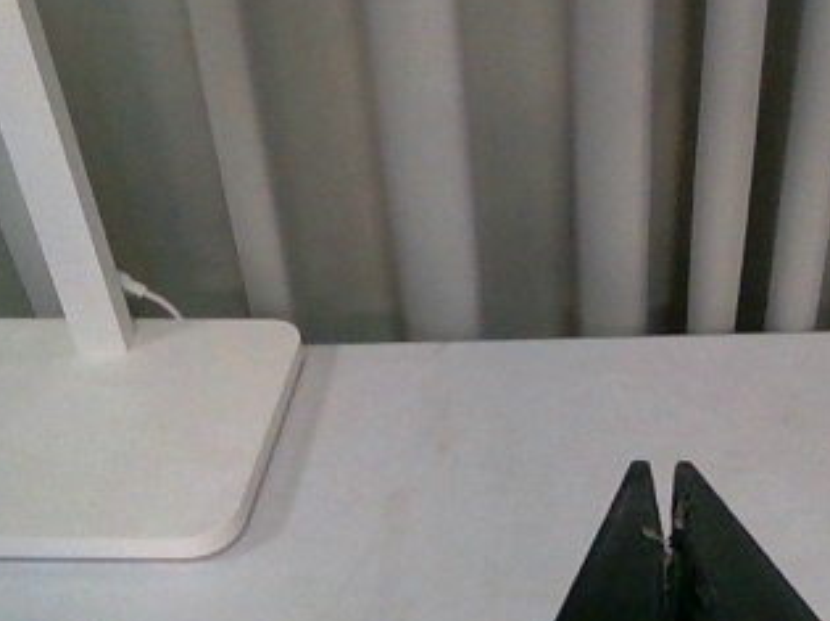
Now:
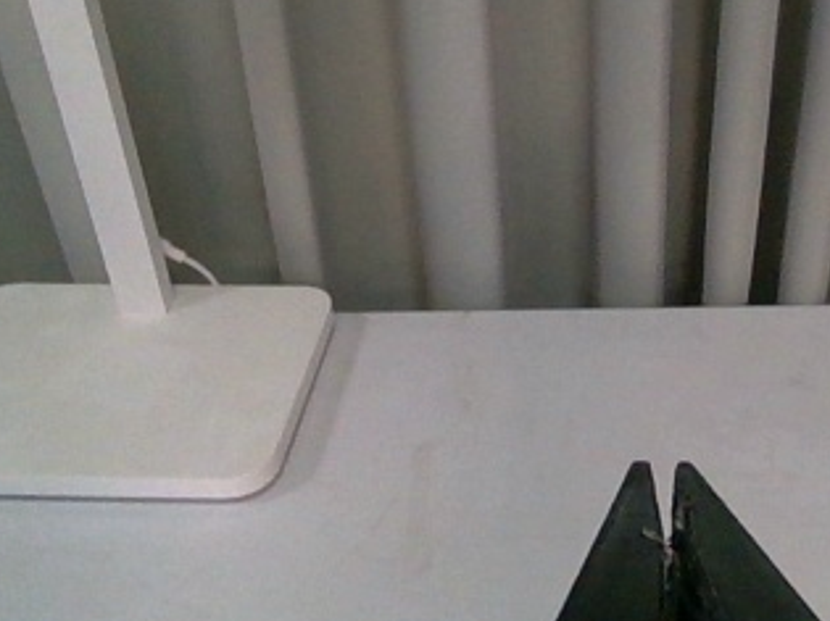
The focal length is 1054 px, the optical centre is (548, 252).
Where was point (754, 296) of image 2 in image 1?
[741, 323]
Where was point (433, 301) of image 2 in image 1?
[409, 331]
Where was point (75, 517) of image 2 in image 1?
[28, 578]
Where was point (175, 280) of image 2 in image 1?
[135, 314]
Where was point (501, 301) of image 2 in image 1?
[479, 331]
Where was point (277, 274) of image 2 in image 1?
[244, 305]
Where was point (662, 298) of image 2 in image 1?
[646, 327]
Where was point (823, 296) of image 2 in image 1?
[812, 322]
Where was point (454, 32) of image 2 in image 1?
[425, 54]
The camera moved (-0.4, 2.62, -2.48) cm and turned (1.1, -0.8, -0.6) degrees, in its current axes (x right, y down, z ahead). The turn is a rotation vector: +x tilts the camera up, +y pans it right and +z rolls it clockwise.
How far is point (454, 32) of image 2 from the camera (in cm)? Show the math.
In image 1: (425, 54)
Lens distortion: small
Corrected for the turn = (425, 54) rotated by (-1.1, 0.8, 0.6) degrees = (442, 74)
Shift in y = 74 - 32 = 42 px
Pixels from centre = 74 - 252 = -178 px
Depth = (focal length × move down - pixels from centre × move ahead) / shift = (1054 × 2.62 - (-178) × (-2.48)) / 42 = (2761.48 - 441.44) / 42 = 2320.04 / 42 = 55.2 cm
